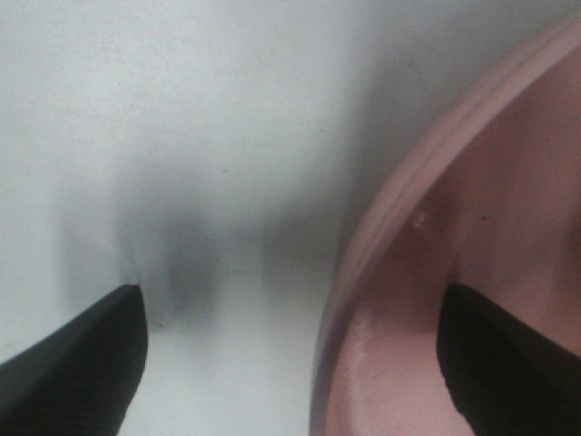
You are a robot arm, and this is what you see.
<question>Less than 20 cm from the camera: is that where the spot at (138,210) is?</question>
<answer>Yes.</answer>
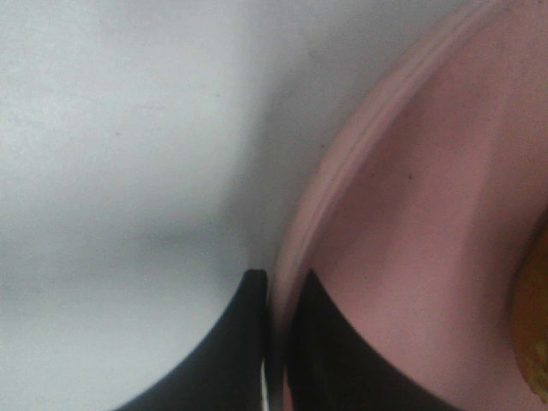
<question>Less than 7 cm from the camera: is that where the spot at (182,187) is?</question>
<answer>No.</answer>
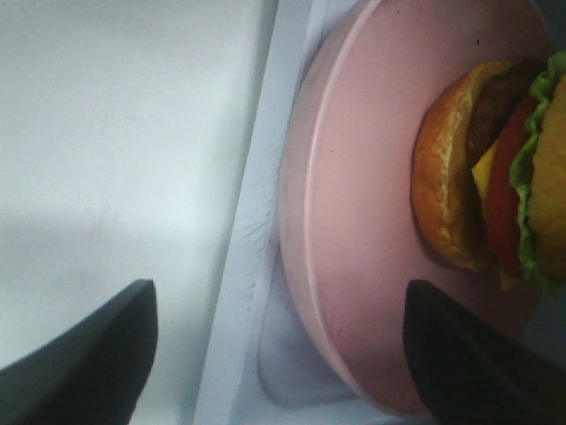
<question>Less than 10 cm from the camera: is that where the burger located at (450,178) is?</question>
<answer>No.</answer>
